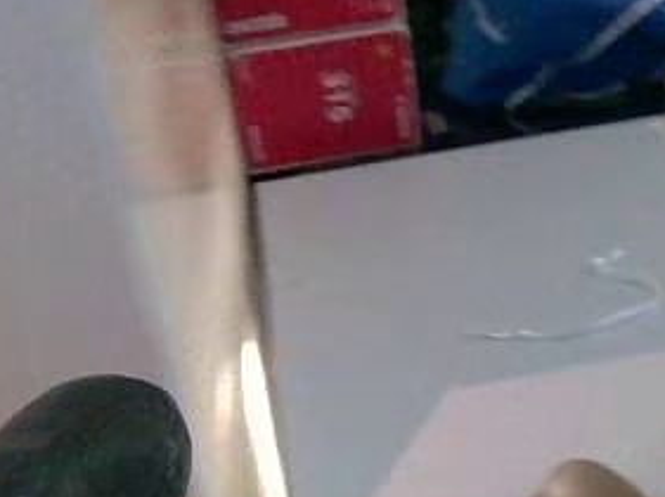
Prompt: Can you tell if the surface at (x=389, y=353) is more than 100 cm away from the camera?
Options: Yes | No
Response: No

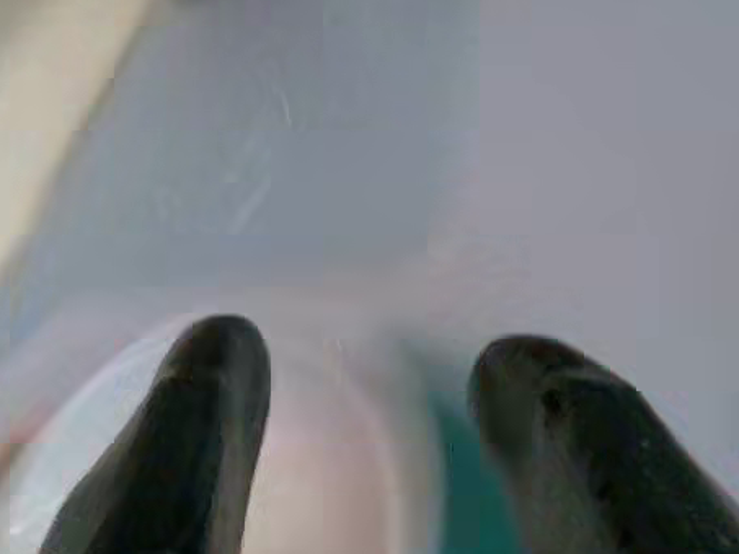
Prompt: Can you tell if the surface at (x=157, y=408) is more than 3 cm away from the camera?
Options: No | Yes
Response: Yes

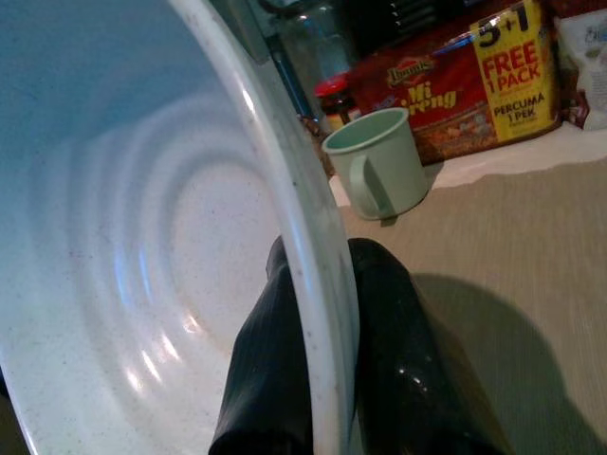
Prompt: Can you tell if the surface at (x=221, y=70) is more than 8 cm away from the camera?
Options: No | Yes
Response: No

